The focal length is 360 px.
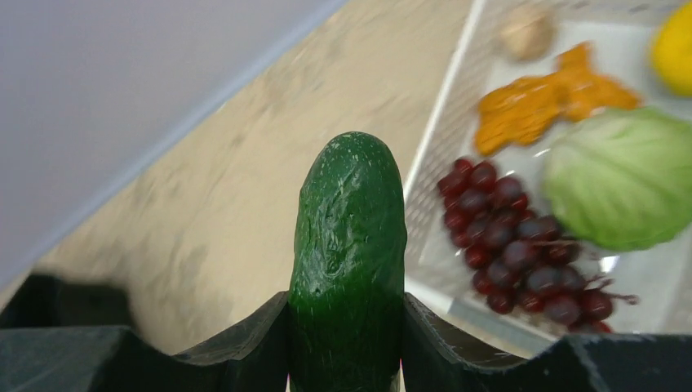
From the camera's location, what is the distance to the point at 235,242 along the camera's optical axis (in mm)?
454

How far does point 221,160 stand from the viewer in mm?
494

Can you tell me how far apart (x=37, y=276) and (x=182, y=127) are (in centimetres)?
26.6

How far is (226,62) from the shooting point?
48.1 cm

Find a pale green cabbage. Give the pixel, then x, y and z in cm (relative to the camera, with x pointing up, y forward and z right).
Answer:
(624, 175), at (1.5, 21.5, 16.7)

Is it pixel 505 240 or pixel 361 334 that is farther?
pixel 505 240

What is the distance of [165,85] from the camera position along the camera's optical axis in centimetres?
47.4

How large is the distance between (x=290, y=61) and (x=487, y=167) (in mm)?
315

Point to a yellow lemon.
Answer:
(673, 52)

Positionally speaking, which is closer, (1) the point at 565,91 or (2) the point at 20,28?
(1) the point at 565,91

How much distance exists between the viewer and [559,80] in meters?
0.30

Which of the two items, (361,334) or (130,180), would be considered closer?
(361,334)

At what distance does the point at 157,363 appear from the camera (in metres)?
0.04

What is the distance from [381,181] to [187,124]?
50.7cm

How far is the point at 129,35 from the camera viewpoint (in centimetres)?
40.1

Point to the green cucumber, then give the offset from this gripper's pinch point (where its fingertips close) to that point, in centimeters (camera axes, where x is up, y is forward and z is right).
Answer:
(349, 244), offset (2.2, -3.4, 0.1)

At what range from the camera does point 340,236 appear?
11.2cm

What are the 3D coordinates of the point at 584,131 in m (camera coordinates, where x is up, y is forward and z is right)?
(0.047, 0.239, 0.158)

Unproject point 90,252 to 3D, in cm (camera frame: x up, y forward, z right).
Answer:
(-8.7, 58.6, -43.7)

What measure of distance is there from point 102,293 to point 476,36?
547 mm
